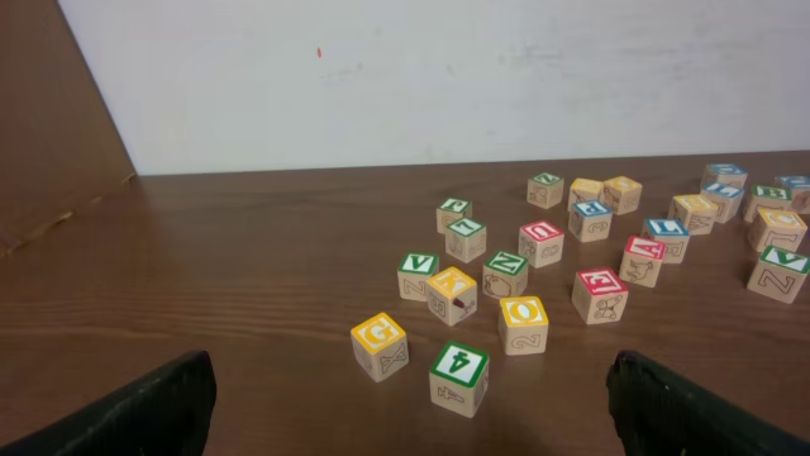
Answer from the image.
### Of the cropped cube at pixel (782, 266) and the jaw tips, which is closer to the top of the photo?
the cropped cube at pixel (782, 266)

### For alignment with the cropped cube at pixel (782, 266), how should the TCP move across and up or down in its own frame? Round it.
right by 29 cm / down by 9 cm

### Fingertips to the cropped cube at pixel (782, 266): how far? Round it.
36 cm

